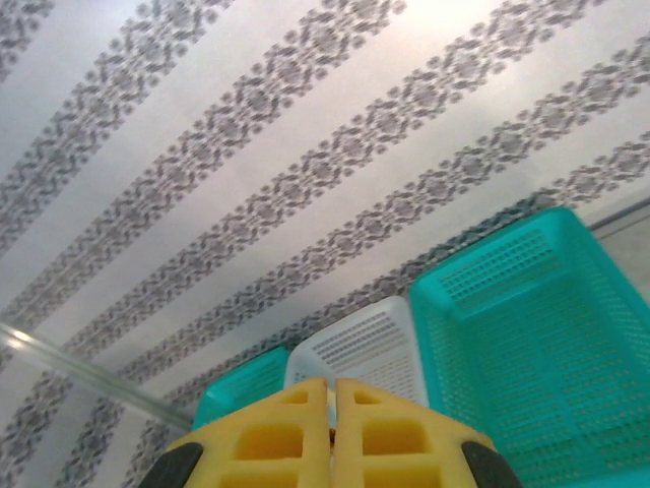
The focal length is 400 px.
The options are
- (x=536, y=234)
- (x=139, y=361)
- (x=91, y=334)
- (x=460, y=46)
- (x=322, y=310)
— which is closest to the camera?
(x=460, y=46)

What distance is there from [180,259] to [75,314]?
298mm

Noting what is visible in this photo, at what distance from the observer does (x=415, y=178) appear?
1.981 feet

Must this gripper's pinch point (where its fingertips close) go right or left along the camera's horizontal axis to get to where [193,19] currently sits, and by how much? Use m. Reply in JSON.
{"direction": "left", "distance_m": 0.160}

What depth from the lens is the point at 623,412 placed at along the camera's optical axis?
45.1 centimetres

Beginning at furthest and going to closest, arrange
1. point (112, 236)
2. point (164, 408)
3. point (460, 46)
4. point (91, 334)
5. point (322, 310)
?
1. point (164, 408)
2. point (91, 334)
3. point (322, 310)
4. point (112, 236)
5. point (460, 46)

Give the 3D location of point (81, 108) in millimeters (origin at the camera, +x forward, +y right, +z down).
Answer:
(551, -339, -195)

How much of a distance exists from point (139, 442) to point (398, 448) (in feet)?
3.56

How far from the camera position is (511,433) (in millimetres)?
514

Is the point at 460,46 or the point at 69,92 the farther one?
the point at 69,92

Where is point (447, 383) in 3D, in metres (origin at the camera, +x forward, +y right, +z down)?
(0.535, 0.164, 0.182)

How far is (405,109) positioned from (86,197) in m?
0.52

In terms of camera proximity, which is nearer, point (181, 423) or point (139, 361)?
point (139, 361)

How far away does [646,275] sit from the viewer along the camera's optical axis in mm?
537

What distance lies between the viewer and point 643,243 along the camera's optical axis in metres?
0.57

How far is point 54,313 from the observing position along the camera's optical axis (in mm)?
820

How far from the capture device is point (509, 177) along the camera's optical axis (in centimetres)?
59.7

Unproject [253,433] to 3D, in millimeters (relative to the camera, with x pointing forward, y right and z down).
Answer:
(70, -13, 33)

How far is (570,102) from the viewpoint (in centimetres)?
52.2

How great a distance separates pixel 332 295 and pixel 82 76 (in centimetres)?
52.2

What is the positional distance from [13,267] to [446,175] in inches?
31.19

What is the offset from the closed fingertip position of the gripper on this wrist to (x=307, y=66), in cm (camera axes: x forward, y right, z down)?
(41.4, -2.4, -26.7)

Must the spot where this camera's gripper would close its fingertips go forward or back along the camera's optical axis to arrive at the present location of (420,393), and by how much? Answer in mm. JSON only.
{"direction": "forward", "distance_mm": 429}

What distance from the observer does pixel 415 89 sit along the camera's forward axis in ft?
1.71

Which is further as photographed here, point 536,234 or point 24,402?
point 24,402

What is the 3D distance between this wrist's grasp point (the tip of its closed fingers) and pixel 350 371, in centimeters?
69.8

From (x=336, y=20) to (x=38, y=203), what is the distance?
55.6 cm
